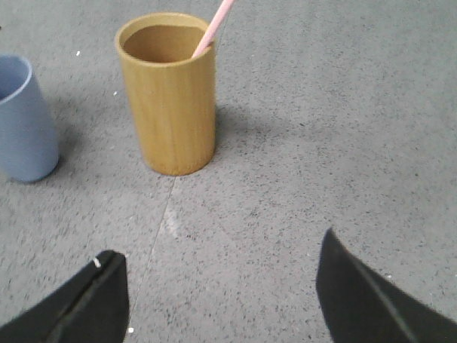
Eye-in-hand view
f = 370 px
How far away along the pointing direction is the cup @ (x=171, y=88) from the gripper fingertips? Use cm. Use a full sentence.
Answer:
For the fingertips to be even with the cup @ (x=171, y=88), the arm must advance 20.0 cm.
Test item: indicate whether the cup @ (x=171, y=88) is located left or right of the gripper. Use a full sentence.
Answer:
The cup @ (x=171, y=88) is positioned to the gripper's left.
